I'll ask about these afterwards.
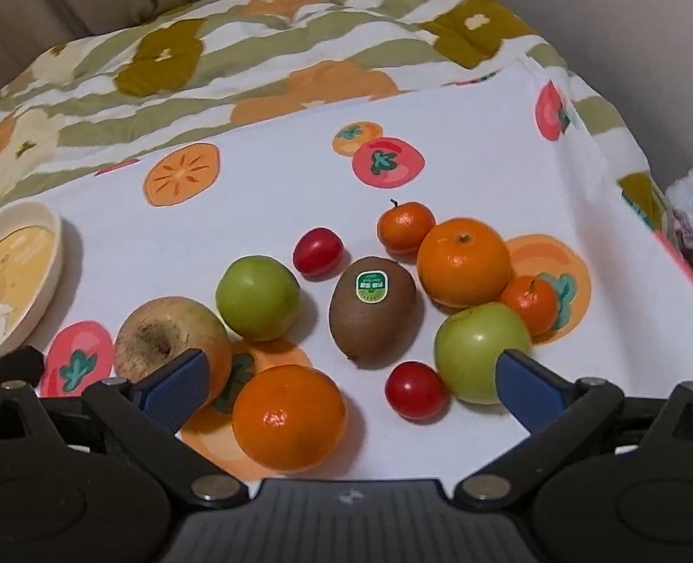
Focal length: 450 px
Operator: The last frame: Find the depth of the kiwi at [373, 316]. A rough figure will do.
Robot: 259 millimeters
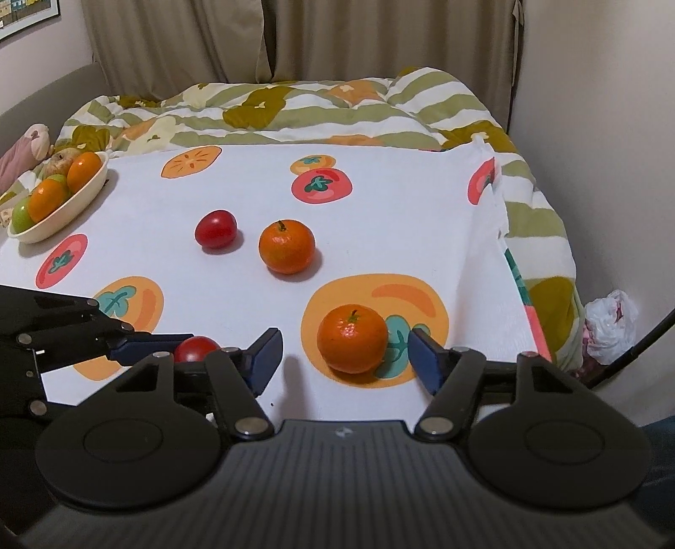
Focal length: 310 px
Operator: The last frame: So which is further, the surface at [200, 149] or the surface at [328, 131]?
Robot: the surface at [328, 131]
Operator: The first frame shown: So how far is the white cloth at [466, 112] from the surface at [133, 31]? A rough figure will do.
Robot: 1018 millimeters
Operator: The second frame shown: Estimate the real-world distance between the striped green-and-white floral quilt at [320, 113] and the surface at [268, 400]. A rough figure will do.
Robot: 798 millimeters
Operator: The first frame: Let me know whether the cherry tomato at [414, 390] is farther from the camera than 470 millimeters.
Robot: no
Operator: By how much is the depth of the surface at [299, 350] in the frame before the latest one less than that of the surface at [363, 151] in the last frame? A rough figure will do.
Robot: 52 millimeters
